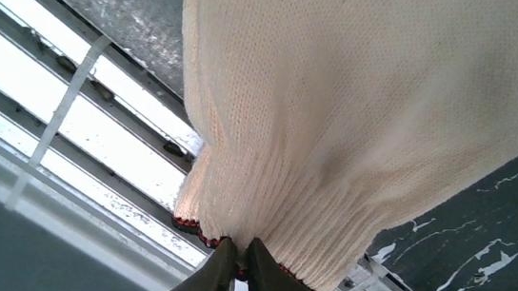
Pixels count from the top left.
Is the knit at (x=355, y=94) found on the right side of the jaws from the camera's view?
Answer:
Yes
The knit at (x=355, y=94) is how far from the camera?
Answer:
116 millimetres
